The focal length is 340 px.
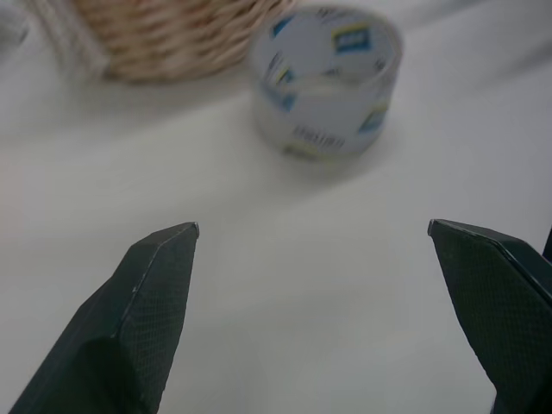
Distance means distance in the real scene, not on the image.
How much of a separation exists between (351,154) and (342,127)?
0.051 feet

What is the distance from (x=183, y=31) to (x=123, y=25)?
3.9 centimetres

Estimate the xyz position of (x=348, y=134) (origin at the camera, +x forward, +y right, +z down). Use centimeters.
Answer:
(18.5, 4.0, -4.0)

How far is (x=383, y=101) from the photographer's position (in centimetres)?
18.6

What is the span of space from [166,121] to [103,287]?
0.542 ft

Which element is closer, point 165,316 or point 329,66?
point 165,316

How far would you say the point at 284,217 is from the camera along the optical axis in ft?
0.550

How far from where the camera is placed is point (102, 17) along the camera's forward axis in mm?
218

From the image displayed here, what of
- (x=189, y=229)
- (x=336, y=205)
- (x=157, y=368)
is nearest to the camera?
(x=157, y=368)

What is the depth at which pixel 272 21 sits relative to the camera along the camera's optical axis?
0.679ft

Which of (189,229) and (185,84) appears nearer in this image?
(189,229)

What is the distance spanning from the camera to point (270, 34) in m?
0.211

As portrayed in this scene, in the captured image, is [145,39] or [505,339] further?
[145,39]

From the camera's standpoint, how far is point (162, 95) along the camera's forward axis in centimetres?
22.0

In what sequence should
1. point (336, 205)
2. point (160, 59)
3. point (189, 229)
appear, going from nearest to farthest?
point (189, 229), point (336, 205), point (160, 59)

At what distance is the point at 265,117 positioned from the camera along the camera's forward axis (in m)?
0.197

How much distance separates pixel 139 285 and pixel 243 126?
0.153 metres

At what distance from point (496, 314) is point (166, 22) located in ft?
0.756

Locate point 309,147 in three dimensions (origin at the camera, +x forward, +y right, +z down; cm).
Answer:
(18.9, 1.8, -3.4)

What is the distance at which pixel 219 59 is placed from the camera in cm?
23.1

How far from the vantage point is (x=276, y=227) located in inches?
6.45

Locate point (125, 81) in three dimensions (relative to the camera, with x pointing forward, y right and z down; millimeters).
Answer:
(229, -102, -86)

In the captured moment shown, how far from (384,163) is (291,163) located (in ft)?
0.161
